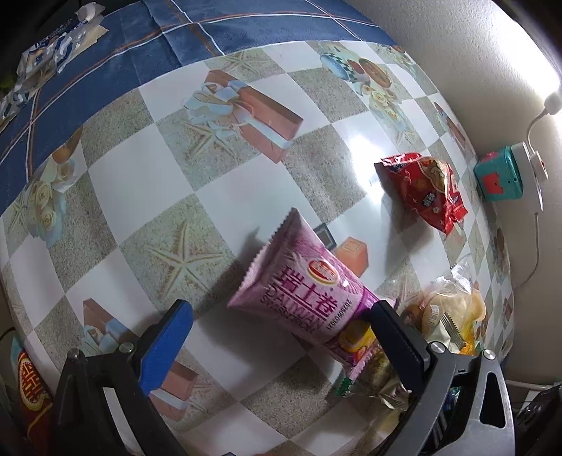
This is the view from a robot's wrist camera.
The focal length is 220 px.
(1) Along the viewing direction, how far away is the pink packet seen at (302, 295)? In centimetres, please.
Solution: 10.6 centimetres
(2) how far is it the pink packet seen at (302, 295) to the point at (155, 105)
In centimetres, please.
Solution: 17.0 centimetres
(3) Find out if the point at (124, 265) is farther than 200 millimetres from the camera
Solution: no
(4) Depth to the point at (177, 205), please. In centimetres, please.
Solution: 12.3 centimetres
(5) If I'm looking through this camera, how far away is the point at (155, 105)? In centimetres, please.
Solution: 12.1 centimetres
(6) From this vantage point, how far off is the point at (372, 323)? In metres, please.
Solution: 0.104 metres
